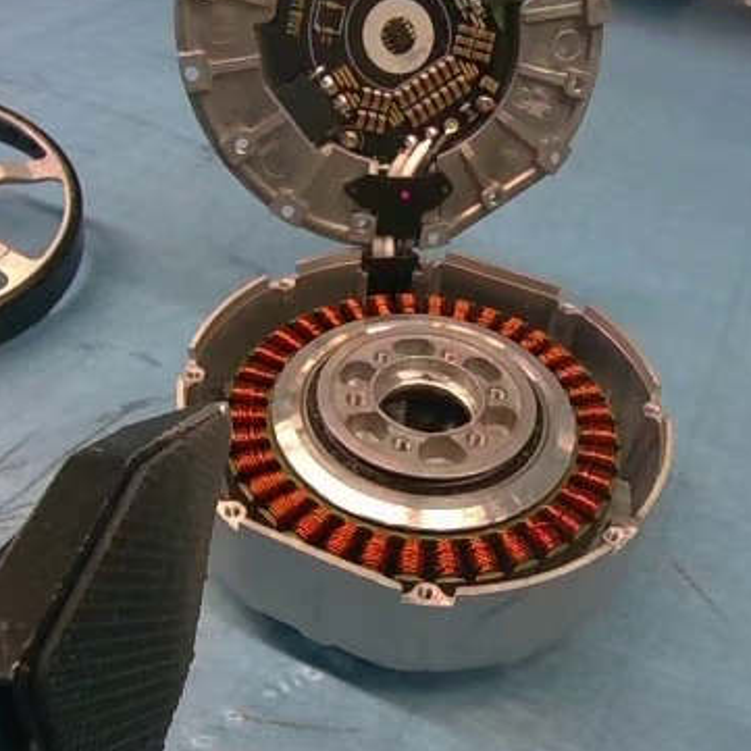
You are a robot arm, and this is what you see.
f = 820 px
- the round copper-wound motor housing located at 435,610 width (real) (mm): 93
